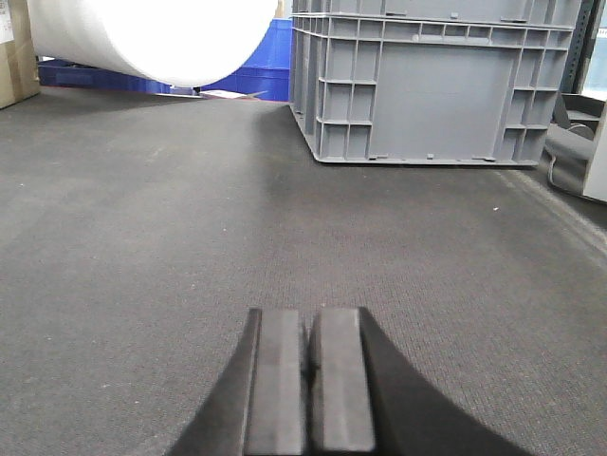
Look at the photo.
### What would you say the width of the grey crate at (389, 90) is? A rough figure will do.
9 in.

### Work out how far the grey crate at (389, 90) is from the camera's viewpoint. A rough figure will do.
30 in.

